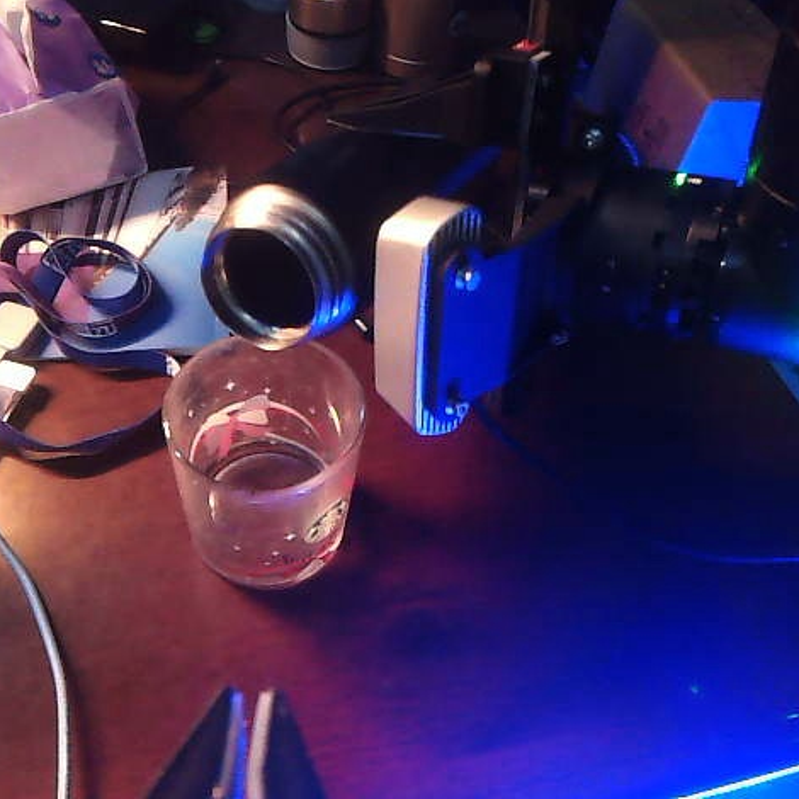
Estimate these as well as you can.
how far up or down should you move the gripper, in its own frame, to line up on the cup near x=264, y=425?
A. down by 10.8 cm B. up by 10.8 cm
A
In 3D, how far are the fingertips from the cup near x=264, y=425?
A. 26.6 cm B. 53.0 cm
A
